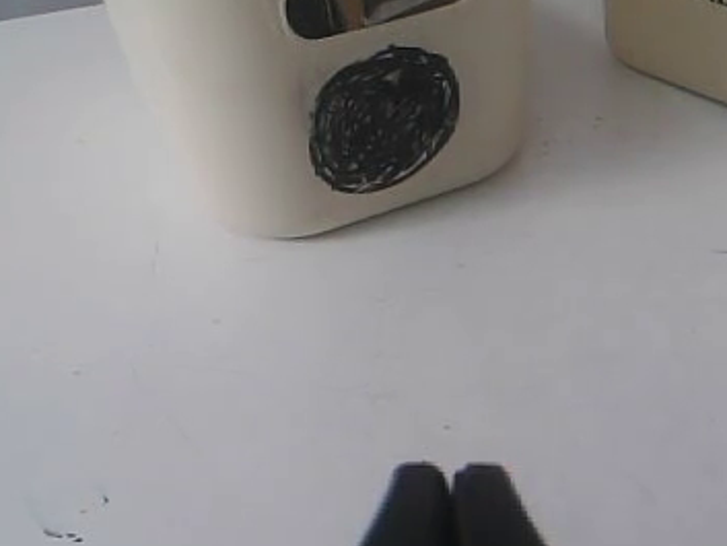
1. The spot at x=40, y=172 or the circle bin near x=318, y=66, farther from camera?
the spot at x=40, y=172
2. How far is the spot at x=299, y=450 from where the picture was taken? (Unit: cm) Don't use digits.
thirty-four centimetres
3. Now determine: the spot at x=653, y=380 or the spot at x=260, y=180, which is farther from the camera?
the spot at x=260, y=180
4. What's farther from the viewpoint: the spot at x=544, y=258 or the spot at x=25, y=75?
the spot at x=25, y=75
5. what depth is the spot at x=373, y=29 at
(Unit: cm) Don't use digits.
thirty-eight centimetres
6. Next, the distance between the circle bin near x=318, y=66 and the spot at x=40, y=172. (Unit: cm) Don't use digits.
twenty centimetres
